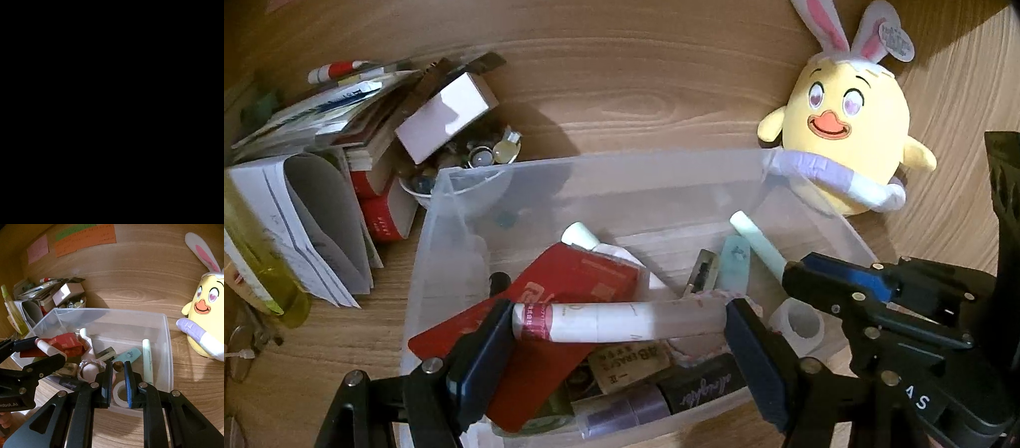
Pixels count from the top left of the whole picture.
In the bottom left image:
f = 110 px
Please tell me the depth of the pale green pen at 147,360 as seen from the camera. Looks like 175 mm.
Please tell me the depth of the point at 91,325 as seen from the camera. Looks like 236 mm.
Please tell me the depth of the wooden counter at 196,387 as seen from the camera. Looks like 128 mm.
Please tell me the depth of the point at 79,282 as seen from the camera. Looks like 283 mm.
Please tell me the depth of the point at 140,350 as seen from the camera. Looks like 209 mm.
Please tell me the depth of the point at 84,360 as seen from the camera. Looks like 190 mm.
